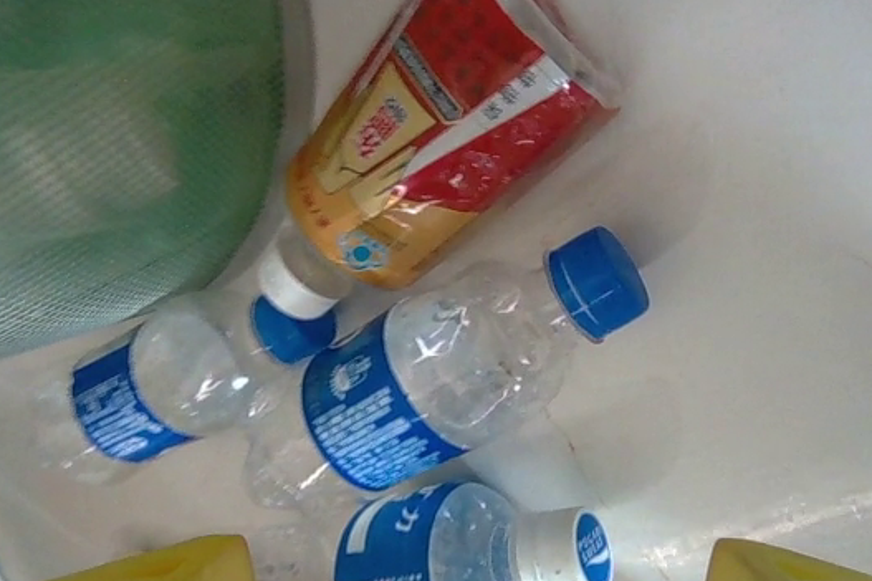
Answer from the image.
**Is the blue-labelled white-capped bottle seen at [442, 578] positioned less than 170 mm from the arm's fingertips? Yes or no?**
yes

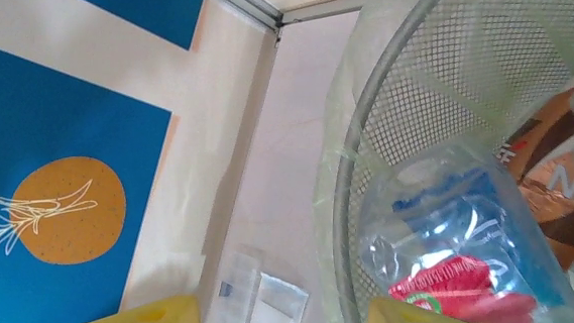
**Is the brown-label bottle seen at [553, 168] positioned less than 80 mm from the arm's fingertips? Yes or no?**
no

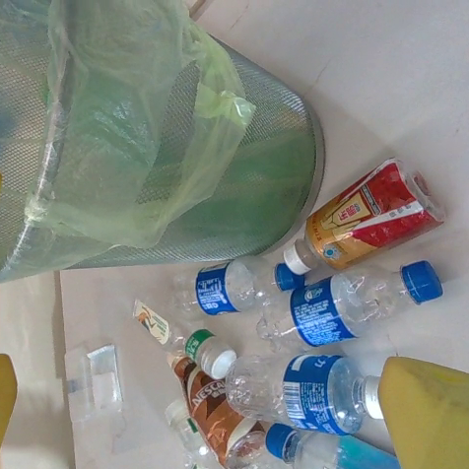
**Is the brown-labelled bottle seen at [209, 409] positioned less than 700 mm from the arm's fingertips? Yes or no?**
yes

